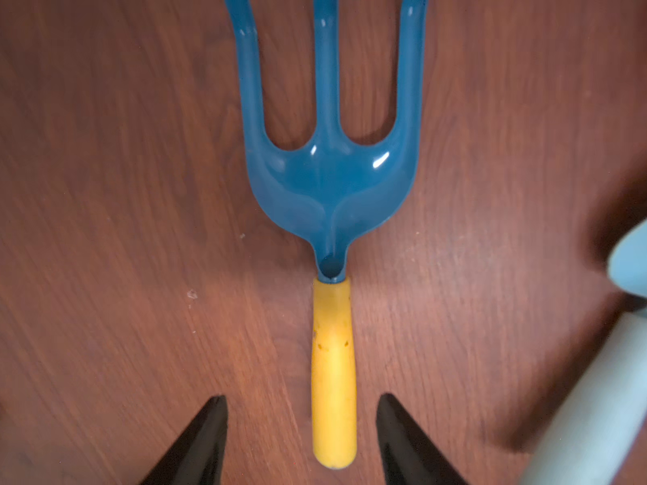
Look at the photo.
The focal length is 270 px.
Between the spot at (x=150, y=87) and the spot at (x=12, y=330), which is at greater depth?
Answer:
spot at (x=12, y=330)
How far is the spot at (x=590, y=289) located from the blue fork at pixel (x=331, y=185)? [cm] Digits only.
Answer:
12.7
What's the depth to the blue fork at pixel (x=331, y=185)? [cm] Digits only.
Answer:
11.5
